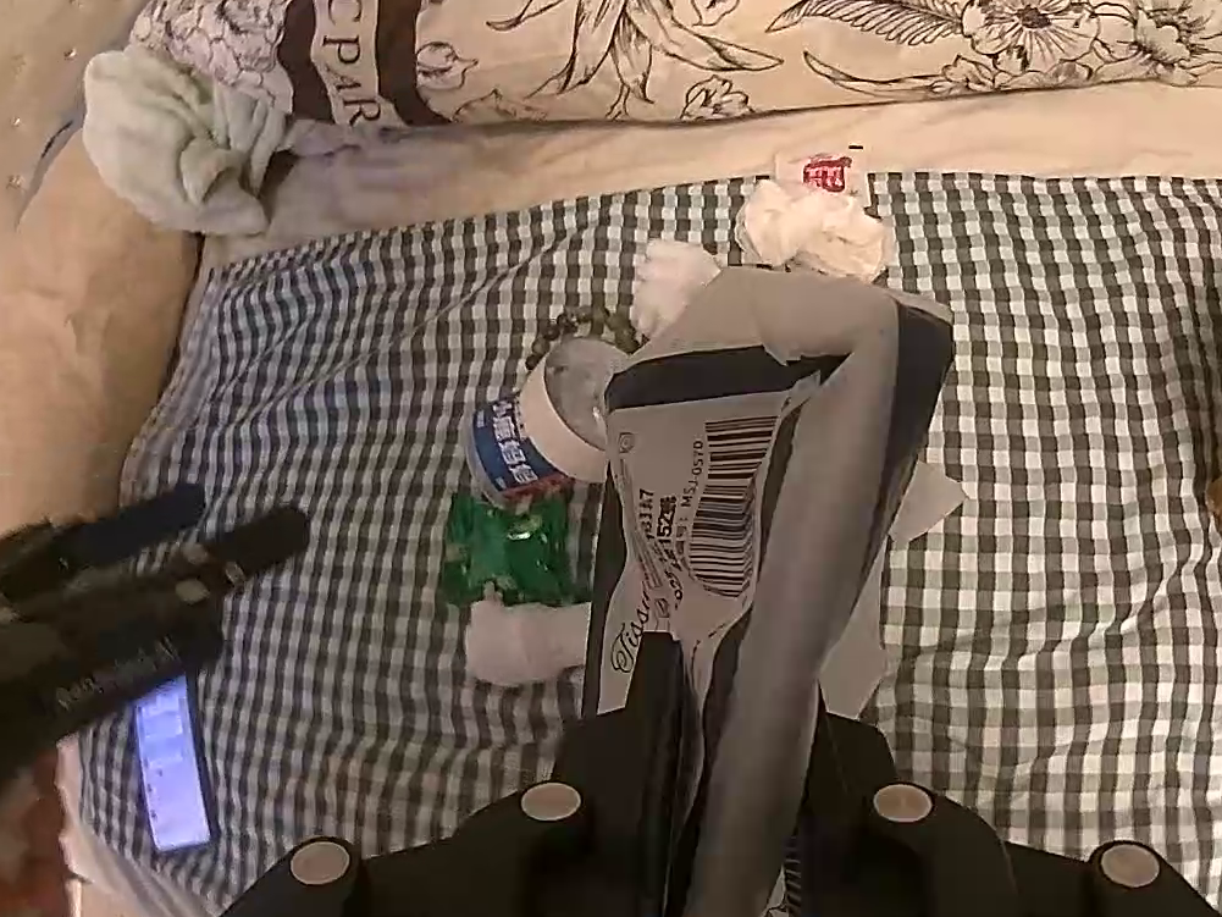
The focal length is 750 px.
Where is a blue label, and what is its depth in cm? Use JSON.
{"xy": [515, 467], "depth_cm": 37.4}
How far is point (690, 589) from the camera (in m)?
0.119
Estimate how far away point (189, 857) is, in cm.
35.3
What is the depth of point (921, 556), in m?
0.350
